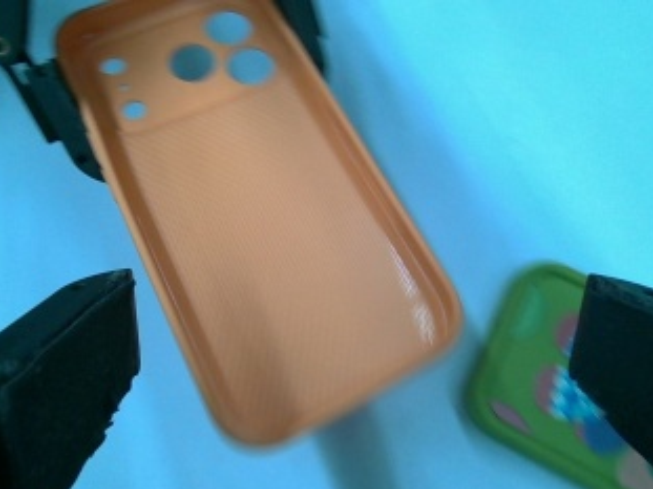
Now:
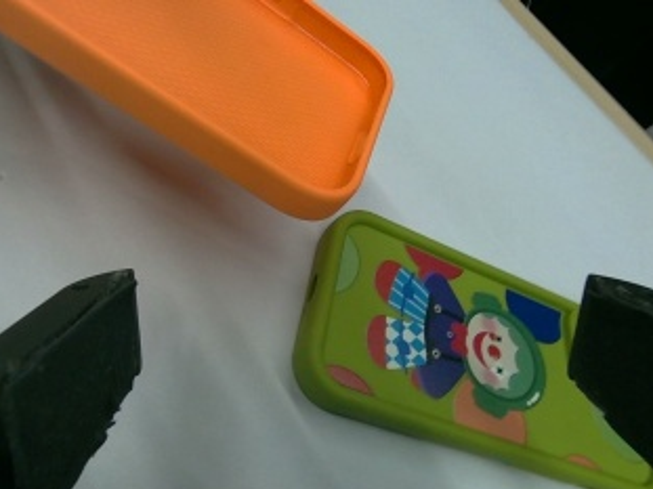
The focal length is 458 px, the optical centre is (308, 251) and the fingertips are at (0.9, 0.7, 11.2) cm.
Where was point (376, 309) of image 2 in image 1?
[550, 357]
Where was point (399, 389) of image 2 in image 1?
[561, 436]
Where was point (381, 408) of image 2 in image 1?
[539, 451]
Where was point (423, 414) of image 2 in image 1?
[584, 467]
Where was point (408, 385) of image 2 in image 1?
[571, 434]
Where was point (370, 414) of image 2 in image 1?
[528, 451]
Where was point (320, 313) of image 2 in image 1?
[492, 351]
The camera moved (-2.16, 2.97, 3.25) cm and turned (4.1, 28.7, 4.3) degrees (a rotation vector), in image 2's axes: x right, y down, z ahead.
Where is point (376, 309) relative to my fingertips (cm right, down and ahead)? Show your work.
Match in image 1: (550, 357)
Lens distortion: small
With the camera's turn undone = (550, 357) rotated by (-4.1, -28.7, -4.3) degrees = (310, 369)
Shift in x = 310 - 376 = -66 px
Pixels from centre = 310 - 308 = 2 px
Depth = (focal length * move right - pixels from centre * move ahead) / shift = (458 * (-2.16) - 2 * 3.25) / (-66) = (-989.28 - 6.5) / (-66) = -995.78 / (-66) = 15.1 cm
Right of the camera = (x - centre x) * depth / focal length = (376 - 308) * 15.1 / 458 = 2.2 cm
Down from the camera = (y - centre y) * depth / focal length = (309 - 251) * 15.1 / 458 = 1.9 cm
From the fingertips = (right, down, depth) - fingertips = (2.2, 1.9, 15.1) - (0.9, 0.7, 11.2) = (1.3, 1.2, 3.9) cm
Between the fingers? no
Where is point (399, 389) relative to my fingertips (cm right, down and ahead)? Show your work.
Match in image 1: (561, 436)
Lens distortion: small
With the camera's turn undone = (561, 436) rotated by (-4.1, -28.7, -4.3) degrees = (325, 438)
Shift in x = 325 - 399 = -74 px
Pixels from centre = 325 - 308 = 17 px
Depth = (focal length * move right - pixels from centre * move ahead) / shift = (458 * (-2.16) - 17 * 3.25) / (-74) = (-989.28 - 55.25) / (-74) = -1044.53 / (-74) = 14.1 cm
Right of the camera = (x - centre x) * depth / focal length = (399 - 308) * 14.1 / 458 = 2.8 cm
Down from the camera = (y - centre y) * depth / focal length = (389 - 251) * 14.1 / 458 = 4.2 cm
From the fingertips = (right, down, depth) - fingertips = (2.8, 4.2, 14.1) - (0.9, 0.7, 11.2) = (1.9, 3.5, 2.9) cm
Between the fingers? no
